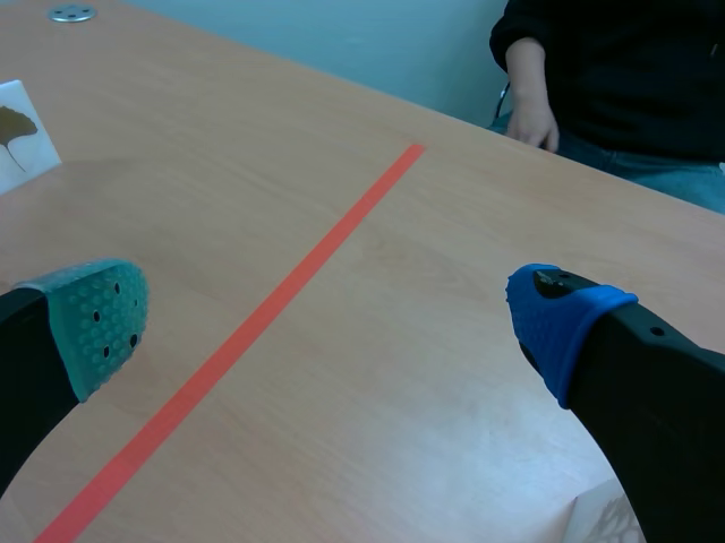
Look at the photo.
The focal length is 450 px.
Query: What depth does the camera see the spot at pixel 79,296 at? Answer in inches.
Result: 3.5 in
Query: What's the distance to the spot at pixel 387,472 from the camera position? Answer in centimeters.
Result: 31.9 cm
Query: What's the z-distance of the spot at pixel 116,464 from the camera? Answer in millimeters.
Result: 306 mm
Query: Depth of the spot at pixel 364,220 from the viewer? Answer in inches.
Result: 19.2 in
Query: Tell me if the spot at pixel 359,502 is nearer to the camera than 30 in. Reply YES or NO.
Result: YES
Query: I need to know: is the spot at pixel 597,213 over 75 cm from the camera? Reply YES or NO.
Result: NO
